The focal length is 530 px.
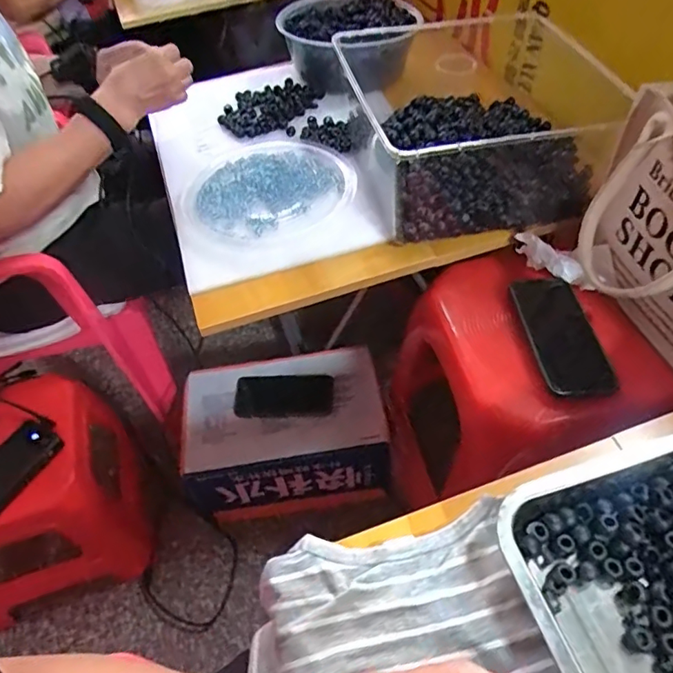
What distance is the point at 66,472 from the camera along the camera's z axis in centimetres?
75.3

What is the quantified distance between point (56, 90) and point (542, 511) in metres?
0.844

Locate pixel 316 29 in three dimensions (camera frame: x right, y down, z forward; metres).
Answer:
(-0.034, -0.510, 0.882)

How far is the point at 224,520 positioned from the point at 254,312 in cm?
47.1

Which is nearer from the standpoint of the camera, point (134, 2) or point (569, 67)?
point (569, 67)

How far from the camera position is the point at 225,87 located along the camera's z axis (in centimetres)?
99.6

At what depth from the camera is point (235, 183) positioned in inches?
29.29

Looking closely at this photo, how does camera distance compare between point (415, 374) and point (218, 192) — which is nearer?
point (218, 192)

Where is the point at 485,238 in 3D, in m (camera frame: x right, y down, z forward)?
(0.185, -0.123, 0.662)

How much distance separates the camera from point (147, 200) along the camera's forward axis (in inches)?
32.40

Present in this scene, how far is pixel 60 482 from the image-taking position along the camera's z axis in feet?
2.441

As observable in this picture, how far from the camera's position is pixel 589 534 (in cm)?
38.1

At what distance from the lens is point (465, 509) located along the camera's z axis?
0.414 m

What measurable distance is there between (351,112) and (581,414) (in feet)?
1.779

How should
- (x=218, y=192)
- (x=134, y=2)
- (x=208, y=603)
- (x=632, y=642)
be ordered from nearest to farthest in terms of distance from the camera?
(x=632, y=642)
(x=218, y=192)
(x=208, y=603)
(x=134, y=2)

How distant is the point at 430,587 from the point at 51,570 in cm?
71.3

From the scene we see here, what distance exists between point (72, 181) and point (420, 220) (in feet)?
1.523

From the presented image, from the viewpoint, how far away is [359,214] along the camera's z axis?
0.677m

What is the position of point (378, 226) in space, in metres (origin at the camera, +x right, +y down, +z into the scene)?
(0.052, -0.136, 0.655)

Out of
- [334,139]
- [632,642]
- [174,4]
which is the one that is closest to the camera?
[632,642]

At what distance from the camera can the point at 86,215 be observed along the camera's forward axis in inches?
30.34

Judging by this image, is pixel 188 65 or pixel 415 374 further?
pixel 415 374

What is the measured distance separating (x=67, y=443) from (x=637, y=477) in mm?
721
